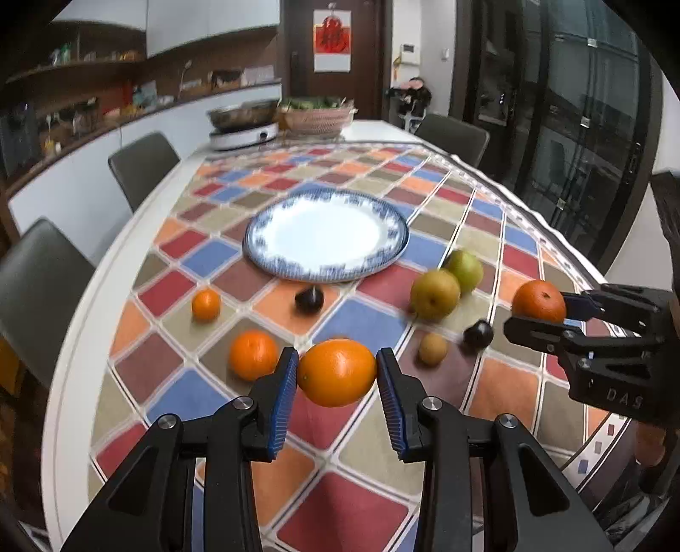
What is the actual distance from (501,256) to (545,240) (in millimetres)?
160

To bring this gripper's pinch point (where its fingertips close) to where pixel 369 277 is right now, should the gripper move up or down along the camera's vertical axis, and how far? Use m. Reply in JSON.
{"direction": "up", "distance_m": 0.047}

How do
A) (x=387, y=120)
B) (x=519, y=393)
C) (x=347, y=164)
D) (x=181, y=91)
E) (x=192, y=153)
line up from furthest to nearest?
(x=387, y=120) > (x=181, y=91) > (x=192, y=153) > (x=347, y=164) > (x=519, y=393)

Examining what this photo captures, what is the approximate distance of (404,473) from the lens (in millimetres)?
148

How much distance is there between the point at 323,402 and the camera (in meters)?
0.107

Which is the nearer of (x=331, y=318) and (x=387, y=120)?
(x=331, y=318)

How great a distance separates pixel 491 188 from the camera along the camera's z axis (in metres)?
0.522

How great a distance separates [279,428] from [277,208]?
363 millimetres

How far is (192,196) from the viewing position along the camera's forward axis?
1.555 ft

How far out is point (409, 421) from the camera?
0.225 ft

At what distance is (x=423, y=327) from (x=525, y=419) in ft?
0.451

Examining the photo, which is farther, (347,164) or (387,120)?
(387,120)

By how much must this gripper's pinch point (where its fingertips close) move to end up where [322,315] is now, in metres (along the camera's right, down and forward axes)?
(-0.014, -0.009, 0.122)

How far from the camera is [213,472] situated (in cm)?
4.5

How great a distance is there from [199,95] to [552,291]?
2.239 metres

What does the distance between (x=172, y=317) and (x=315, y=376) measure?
22.4 centimetres

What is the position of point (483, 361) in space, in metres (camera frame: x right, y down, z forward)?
(0.137, 0.068, 0.211)

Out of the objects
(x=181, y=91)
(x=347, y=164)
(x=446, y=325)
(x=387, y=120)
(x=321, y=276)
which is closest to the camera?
(x=446, y=325)

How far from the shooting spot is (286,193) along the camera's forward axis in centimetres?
45.2

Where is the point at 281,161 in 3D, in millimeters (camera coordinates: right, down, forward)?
(-140, -324, 598)

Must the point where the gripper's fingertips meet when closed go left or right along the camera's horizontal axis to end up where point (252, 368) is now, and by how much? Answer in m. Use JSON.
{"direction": "left", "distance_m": 0.064}

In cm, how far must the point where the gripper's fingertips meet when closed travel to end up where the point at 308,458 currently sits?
9.4

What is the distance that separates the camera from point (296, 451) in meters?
0.162

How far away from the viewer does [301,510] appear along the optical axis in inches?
5.09

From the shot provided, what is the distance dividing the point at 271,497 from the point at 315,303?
0.564 feet

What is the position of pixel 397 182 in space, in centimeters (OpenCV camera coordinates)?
(12.3, -21.7, 49.4)

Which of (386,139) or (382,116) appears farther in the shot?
(382,116)
